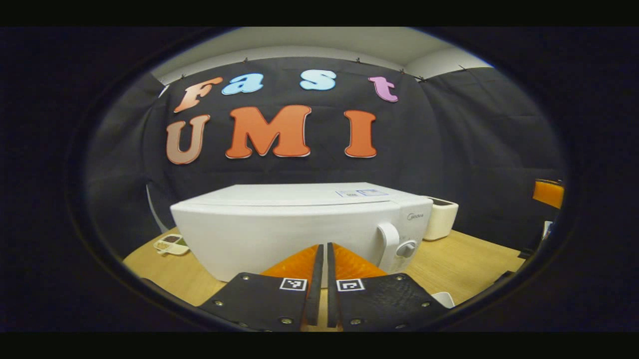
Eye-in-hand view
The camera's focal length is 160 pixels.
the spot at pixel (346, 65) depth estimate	26.3 inches
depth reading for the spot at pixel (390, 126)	26.8 inches
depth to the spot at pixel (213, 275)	6.5 inches
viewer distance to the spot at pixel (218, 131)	23.7 inches
